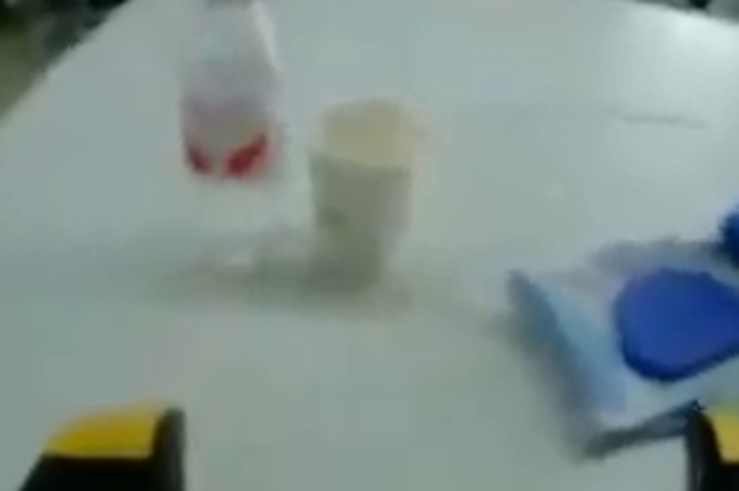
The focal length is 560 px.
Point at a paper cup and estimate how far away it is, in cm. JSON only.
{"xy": [366, 150], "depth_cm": 28.3}
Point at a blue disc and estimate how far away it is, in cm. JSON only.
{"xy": [680, 319], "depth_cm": 29.5}
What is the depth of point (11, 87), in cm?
190.5
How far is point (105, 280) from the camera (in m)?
0.27
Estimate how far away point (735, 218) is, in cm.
34.0
